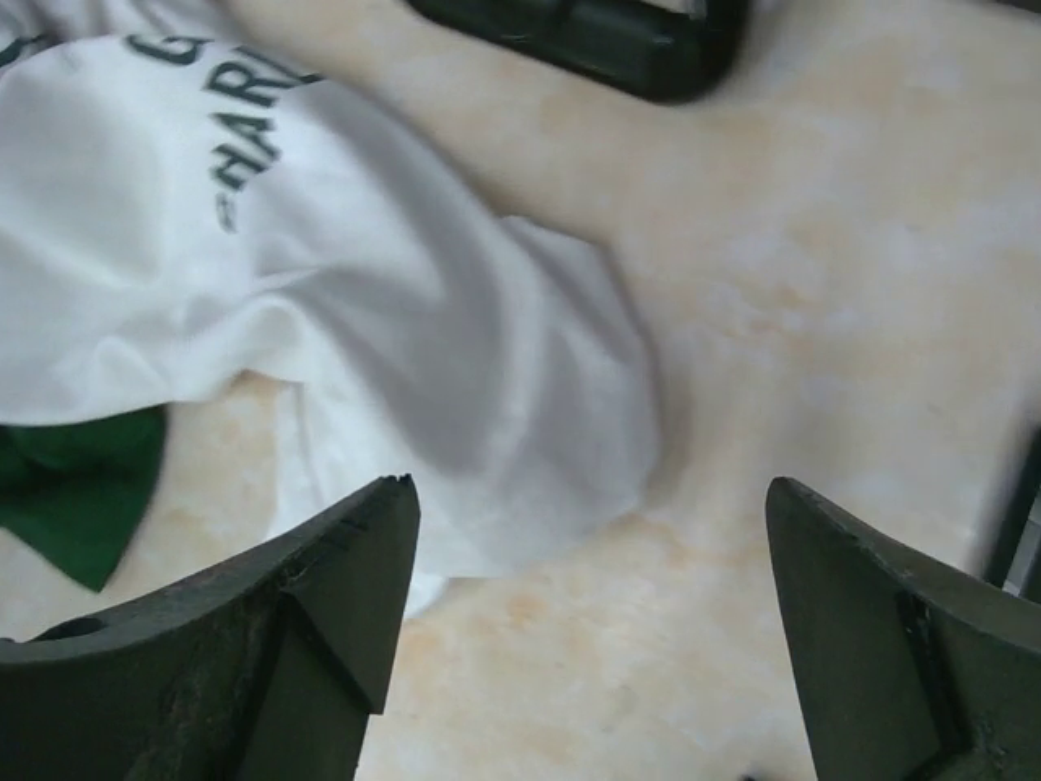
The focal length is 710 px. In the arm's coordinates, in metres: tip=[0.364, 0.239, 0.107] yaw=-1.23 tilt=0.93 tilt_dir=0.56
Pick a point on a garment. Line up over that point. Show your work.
Garment: pixel (46, 480)
Where the gripper would land: (667, 465)
Gap right in the picture ≈ -0.261 m
Gap up in the picture ≈ -0.011 m
Picture right, in the arm's axes = (cos(yaw), sin(yaw)) = (cos(-1.23), sin(-1.23)) = (0.334, -0.942)
Picture up, in the arm's axes = (-sin(yaw), cos(yaw)) = (0.942, 0.334)
Move = gap right × picture right + gap up × picture up = -0.261 × (0.334, -0.942) + (-0.011) × (0.942, 0.334) = (-0.098, 0.242) m
New position = tip + move = (0.364, 0.239) + (-0.098, 0.242) = (0.266, 0.481) m
Distance to move = √((-0.098)² + 0.242²) = 0.261 m
Lined up already (within 0.02 m)? 0.261 ≥ 0.02, so no
